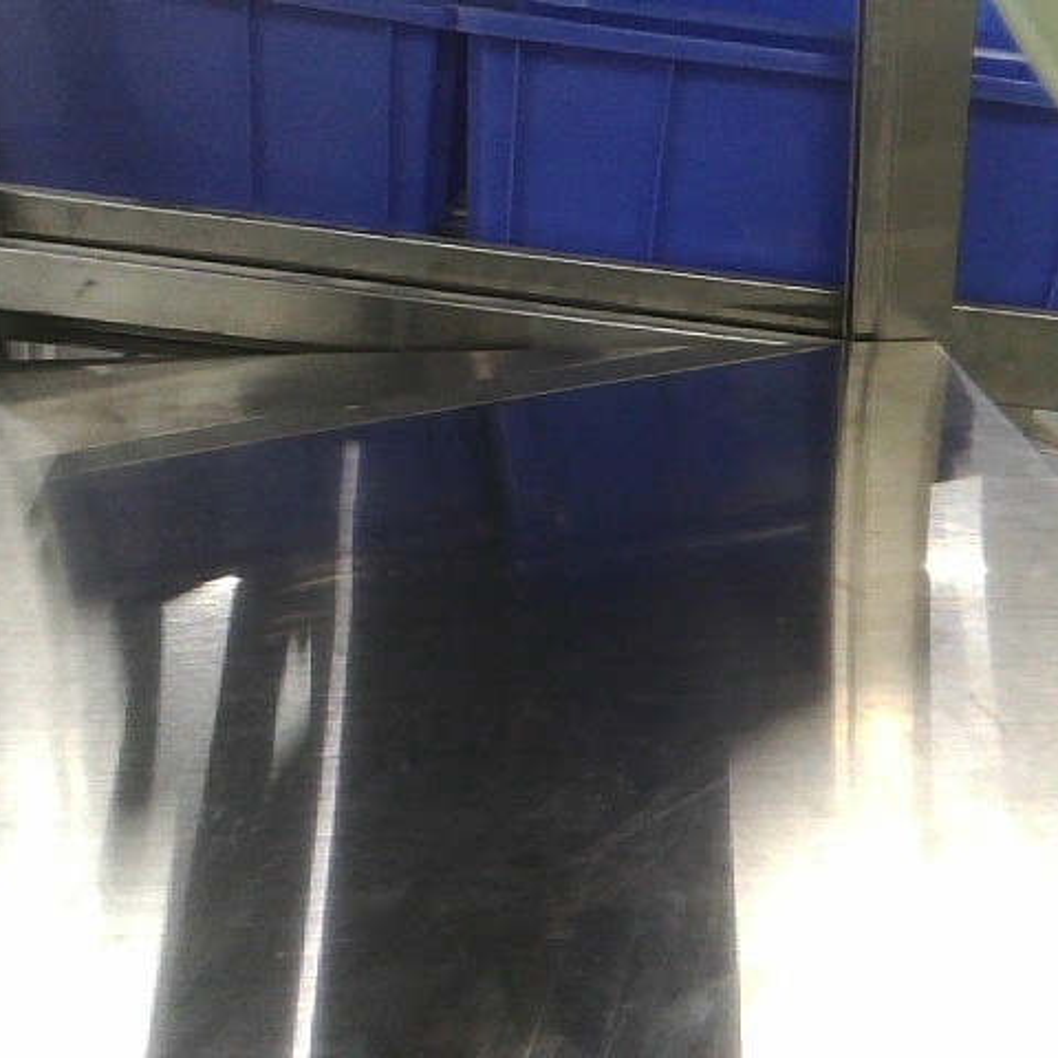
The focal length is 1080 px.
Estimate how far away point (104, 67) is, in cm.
79.0
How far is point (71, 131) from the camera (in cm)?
80.6
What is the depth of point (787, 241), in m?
0.765
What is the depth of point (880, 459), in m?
0.734
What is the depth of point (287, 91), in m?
0.808
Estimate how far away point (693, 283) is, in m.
0.749
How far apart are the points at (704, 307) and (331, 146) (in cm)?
32.0
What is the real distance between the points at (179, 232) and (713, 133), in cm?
36.2
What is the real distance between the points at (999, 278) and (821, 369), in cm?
14.2
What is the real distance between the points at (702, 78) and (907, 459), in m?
0.290
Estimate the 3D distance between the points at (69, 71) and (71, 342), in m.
0.206
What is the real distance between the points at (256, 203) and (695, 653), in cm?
64.9
